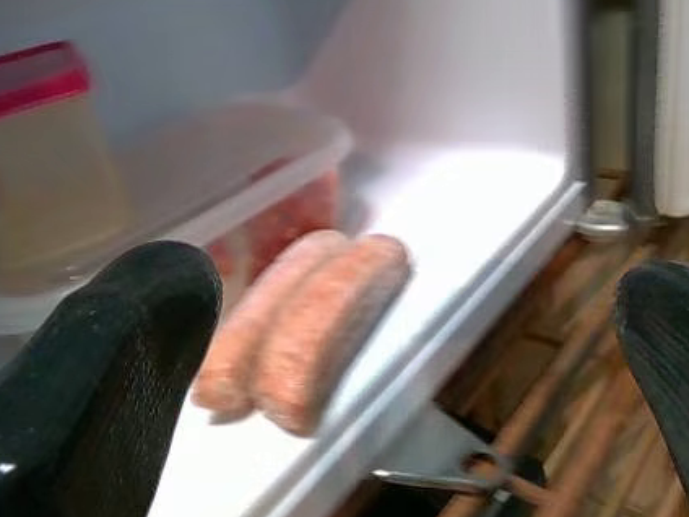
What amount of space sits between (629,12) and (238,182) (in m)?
0.21

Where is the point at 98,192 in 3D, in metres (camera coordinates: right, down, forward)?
(-0.110, -0.029, 0.296)

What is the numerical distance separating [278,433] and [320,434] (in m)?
0.02

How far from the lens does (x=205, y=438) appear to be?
265 mm

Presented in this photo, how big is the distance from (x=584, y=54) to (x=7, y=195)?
286 millimetres

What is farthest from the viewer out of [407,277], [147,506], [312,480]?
[407,277]

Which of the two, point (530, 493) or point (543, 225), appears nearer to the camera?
point (530, 493)

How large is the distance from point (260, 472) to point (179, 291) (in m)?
0.18

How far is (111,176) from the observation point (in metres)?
0.30

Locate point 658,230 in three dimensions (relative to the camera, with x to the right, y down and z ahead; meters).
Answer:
(0.186, -0.017, 0.384)

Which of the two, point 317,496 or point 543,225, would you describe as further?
point 543,225

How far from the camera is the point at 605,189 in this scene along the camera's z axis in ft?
1.26

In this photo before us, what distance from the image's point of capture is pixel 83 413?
6.2cm

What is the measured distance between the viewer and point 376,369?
281 mm

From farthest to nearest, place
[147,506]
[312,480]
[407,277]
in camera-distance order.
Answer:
[407,277] → [312,480] → [147,506]

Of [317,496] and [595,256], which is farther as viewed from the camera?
[595,256]

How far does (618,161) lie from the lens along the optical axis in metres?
0.37

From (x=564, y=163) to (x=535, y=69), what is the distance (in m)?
0.06

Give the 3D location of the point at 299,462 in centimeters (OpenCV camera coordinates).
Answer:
(-1.6, 7.5, 24.9)

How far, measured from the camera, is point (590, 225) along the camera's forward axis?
39.2 centimetres

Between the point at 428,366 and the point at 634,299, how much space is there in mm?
199

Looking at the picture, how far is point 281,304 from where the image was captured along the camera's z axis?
11.21 inches

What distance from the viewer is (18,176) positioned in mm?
276
